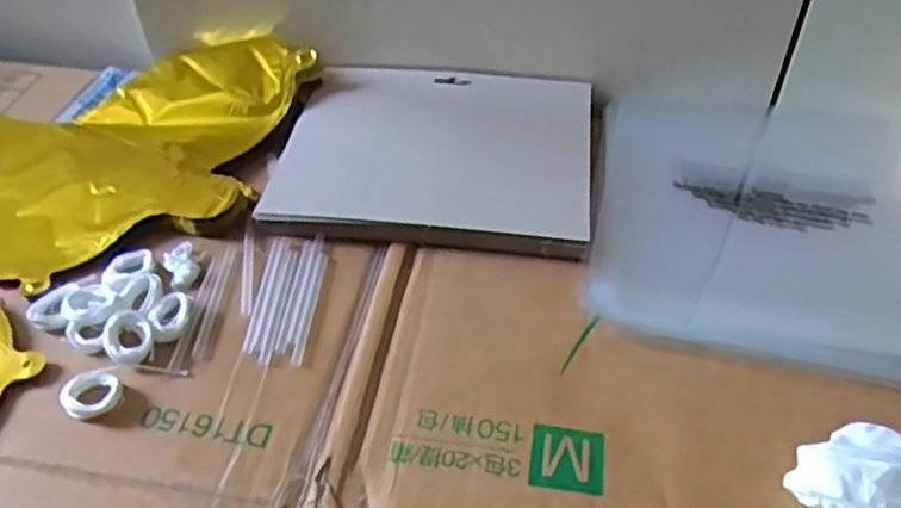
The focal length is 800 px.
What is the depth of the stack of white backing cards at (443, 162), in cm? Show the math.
Opposite edges: (280, 154), (591, 179)
Actual size ≈ 20.1 cm
Apparent size = √((591 − 280)² + (179 − 154)²) = 312 px
Depth = focal length × actual size / apparent size = 800 × 20.1 / 312 = 51.5 cm
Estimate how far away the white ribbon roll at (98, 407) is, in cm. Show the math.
Opposite edges: (58, 395), (122, 394)
Actual size ≈ 3.0 cm
Apparent size = √((122 − 58)² + (395 − 394)²) = 64 px
Depth = focal length × actual size / apparent size = 800 × 3.0 / 64 = 37.5 cm
